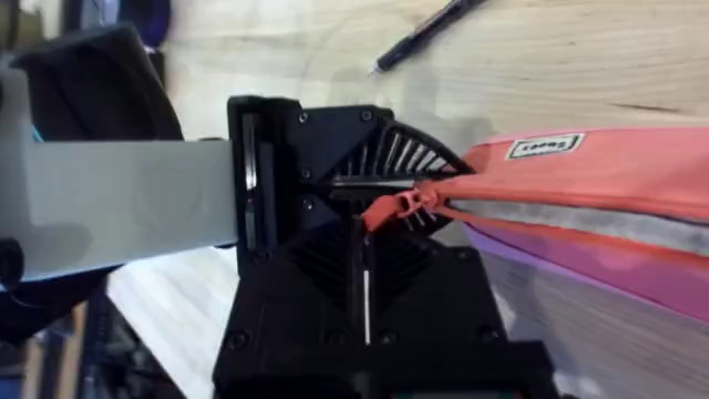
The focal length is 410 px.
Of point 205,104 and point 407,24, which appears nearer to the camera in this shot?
point 407,24

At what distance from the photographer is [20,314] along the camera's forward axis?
0.202 m

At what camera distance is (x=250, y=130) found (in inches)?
8.18

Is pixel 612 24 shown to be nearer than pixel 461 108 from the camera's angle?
Yes

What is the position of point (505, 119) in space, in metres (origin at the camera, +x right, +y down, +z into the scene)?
(0.097, -0.050, 0.269)

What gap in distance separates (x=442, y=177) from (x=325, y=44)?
0.788 feet

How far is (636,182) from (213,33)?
1.780ft

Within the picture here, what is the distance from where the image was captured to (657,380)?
211 mm

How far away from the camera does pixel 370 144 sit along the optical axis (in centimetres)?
21.1

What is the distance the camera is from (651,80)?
21.5cm

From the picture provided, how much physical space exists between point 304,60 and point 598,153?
0.306 m

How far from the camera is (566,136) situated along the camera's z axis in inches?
8.19

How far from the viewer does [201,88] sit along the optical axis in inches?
22.19

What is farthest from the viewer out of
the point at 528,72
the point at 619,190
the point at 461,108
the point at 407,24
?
the point at 407,24

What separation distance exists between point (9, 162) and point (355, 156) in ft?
0.468

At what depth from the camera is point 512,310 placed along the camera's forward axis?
0.262m

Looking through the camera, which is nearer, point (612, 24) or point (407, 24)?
point (612, 24)

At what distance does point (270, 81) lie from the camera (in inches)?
17.79

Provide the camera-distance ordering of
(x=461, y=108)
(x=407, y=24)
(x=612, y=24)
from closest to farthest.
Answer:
(x=612, y=24), (x=461, y=108), (x=407, y=24)

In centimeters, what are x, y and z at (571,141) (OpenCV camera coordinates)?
(10.6, -2.7, 20.4)

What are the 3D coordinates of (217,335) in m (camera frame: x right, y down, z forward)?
(-0.179, 0.179, 0.512)

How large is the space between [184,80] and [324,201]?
486 millimetres

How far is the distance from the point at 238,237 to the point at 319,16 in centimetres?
27.1
